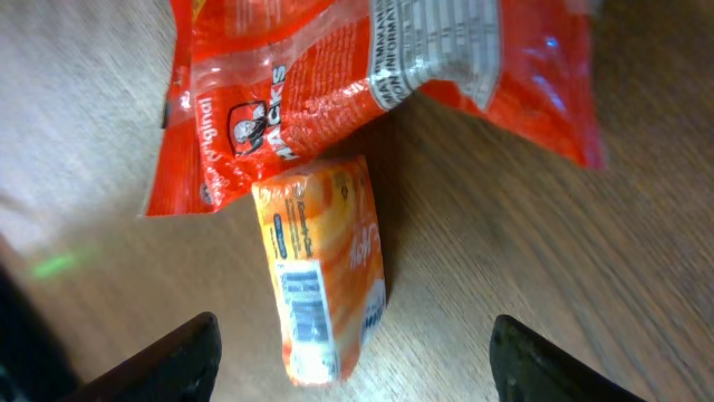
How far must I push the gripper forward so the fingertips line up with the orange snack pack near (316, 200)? 0.031 meters
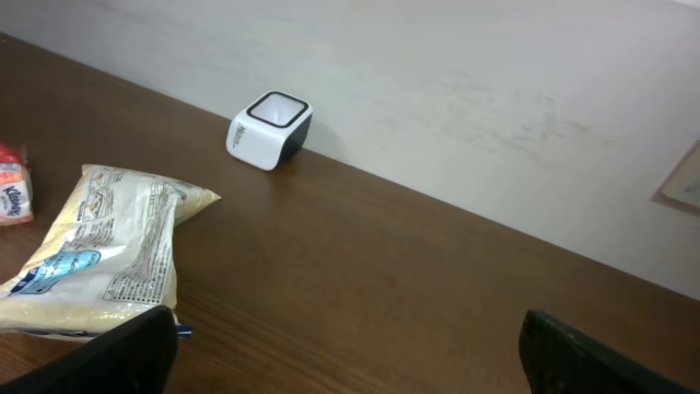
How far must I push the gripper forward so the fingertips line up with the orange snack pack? 0.203 meters
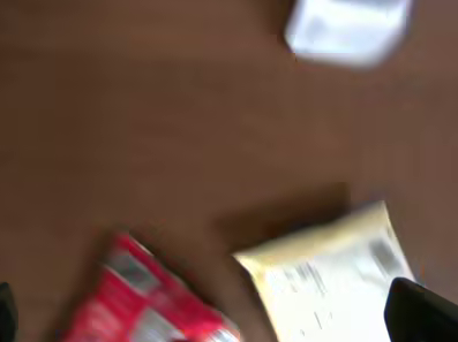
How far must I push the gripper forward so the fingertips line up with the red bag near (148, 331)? 0.121 meters
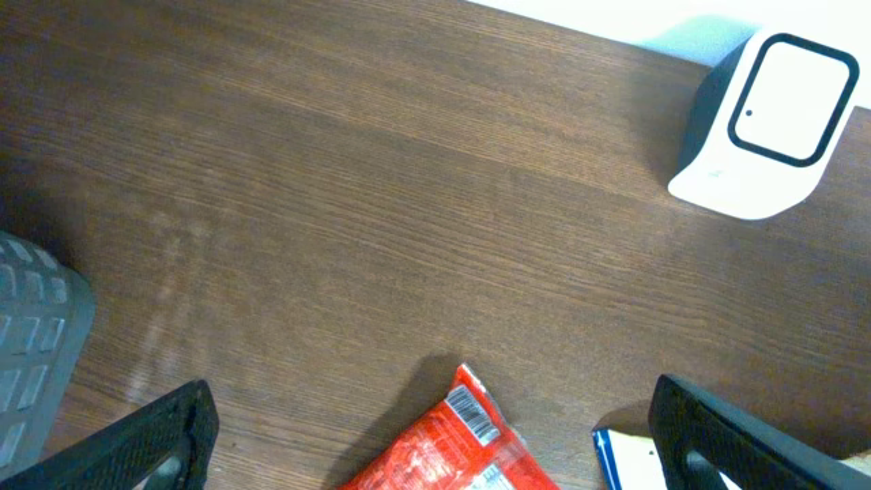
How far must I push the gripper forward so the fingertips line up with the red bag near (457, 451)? 0.136 meters
